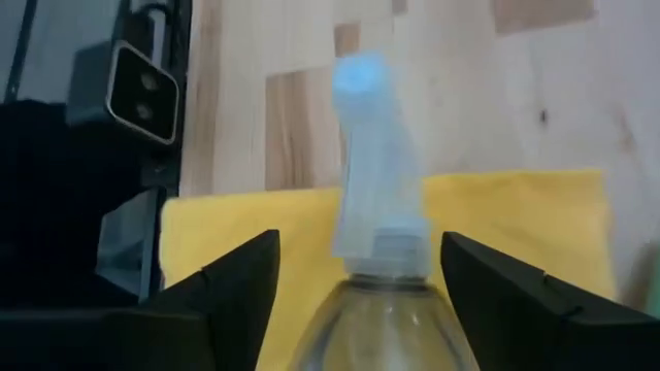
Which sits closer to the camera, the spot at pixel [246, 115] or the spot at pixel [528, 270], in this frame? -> the spot at pixel [528, 270]
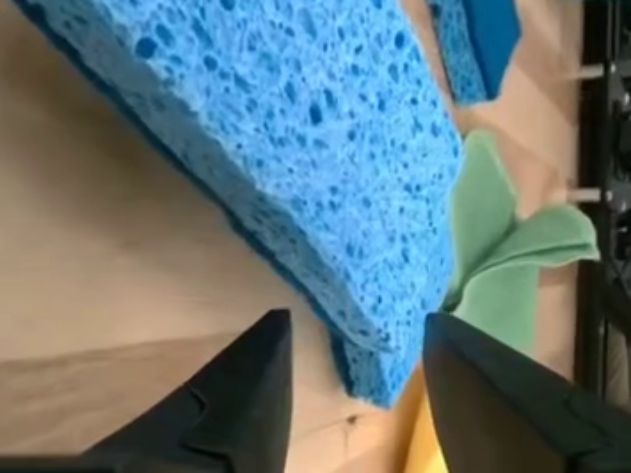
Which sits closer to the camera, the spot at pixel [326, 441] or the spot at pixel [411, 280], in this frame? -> the spot at pixel [411, 280]
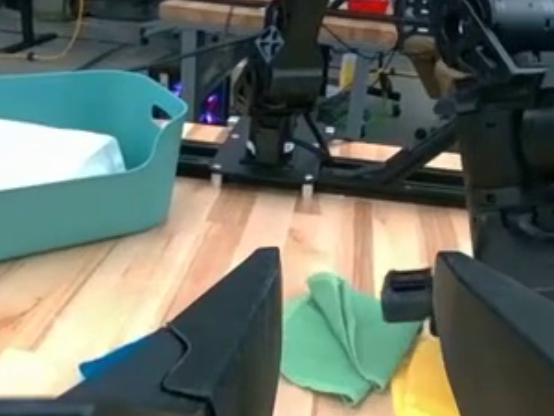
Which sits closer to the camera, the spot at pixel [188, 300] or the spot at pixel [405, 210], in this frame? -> the spot at pixel [188, 300]
